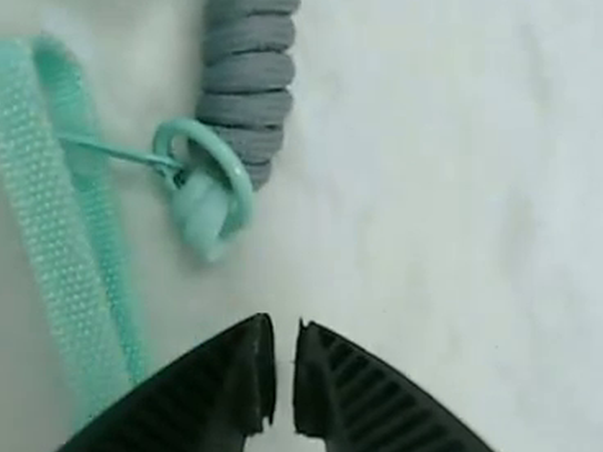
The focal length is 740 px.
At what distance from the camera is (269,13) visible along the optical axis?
13.9 cm

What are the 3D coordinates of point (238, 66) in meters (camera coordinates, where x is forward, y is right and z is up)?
(0.139, -0.012, 0.030)

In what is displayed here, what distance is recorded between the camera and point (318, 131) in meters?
0.146

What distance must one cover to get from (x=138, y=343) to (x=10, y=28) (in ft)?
0.223

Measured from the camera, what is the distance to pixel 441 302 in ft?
0.472

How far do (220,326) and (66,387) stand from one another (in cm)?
3.4

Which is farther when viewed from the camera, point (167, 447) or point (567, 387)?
point (567, 387)

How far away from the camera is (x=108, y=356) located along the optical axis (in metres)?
0.138

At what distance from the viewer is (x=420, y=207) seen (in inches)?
5.66

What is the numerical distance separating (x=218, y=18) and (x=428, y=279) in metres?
0.064

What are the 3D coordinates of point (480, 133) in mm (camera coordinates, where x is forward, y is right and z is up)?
(141, 34, 18)

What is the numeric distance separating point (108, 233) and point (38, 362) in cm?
3.1

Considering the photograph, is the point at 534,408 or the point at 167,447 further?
the point at 534,408

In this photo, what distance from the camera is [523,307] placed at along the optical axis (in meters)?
0.142

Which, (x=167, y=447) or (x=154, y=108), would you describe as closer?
(x=167, y=447)

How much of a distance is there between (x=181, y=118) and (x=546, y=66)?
0.228 feet

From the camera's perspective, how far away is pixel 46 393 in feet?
0.503

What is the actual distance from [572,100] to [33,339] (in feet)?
0.381

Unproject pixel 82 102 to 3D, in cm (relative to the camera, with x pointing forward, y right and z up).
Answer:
(14.5, -4.2, 2.4)

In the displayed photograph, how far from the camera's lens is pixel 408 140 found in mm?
143

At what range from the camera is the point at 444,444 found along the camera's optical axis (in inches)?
3.91
